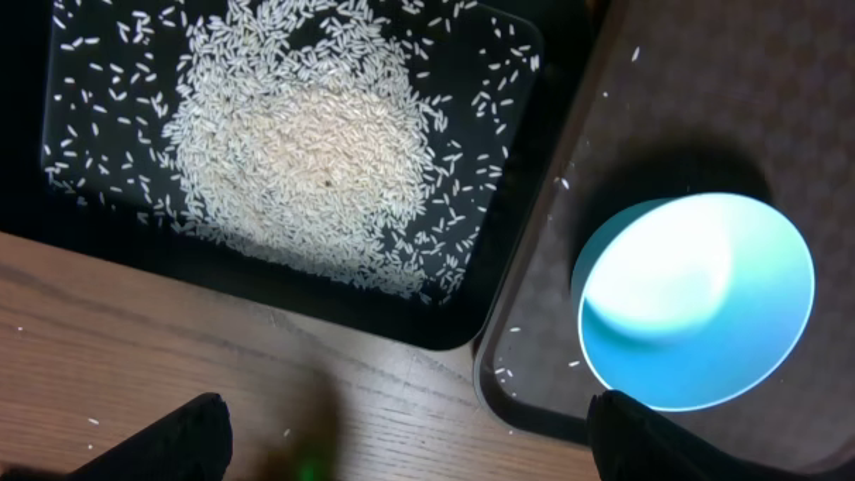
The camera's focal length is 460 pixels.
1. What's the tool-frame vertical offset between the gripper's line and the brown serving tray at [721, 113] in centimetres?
3.2 cm up.
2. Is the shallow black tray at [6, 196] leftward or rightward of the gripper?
Left.
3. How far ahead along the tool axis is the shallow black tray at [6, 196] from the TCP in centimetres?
15.8 cm.
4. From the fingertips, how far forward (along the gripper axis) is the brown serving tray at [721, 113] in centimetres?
18.8 cm.
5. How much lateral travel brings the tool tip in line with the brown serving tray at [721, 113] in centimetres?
17.4 cm right.
